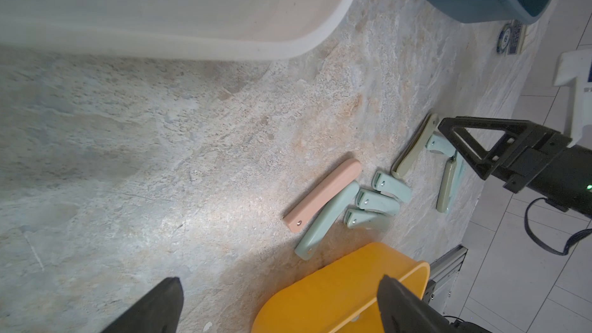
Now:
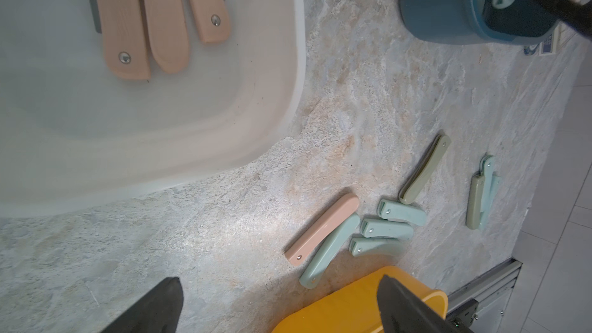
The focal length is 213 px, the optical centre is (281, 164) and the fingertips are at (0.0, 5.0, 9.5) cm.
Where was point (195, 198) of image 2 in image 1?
[191, 133]
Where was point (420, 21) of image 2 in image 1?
out of view
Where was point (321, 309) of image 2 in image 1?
[311, 286]
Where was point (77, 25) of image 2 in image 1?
out of view
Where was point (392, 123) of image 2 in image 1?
[396, 90]
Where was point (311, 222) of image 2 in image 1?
[312, 186]
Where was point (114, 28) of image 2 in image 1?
out of view
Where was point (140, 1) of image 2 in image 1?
out of view
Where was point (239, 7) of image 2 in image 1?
out of view
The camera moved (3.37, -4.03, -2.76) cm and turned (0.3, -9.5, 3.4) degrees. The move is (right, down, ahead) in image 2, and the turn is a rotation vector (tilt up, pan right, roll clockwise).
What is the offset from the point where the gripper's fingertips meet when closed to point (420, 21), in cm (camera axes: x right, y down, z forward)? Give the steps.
Same point in image 1: out of view, so can't triangulate
Depth ≈ 18.8 cm
Right of the camera ≈ 12.3 cm
Down from the camera ≈ -11.9 cm
From the fingertips = (right, down, depth) − fingertips = (12.3, -11.9, 18.8) − (0.0, 5.0, 9.5) = (12.3, -16.9, 9.3) cm
Is that point where the fingertips would close? no
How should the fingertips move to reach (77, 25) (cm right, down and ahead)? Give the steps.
Same point in image 1: out of view, so can't triangulate
Depth ≈ 11.5 cm
Right of the camera ≈ -11.0 cm
Down from the camera ≈ -7.1 cm
From the fingertips = (right, down, depth) − fingertips = (-11.0, -7.1, 11.5) − (0.0, 5.0, 9.5) = (-11.0, -12.1, 2.0) cm
Is that point where the fingertips would close? no
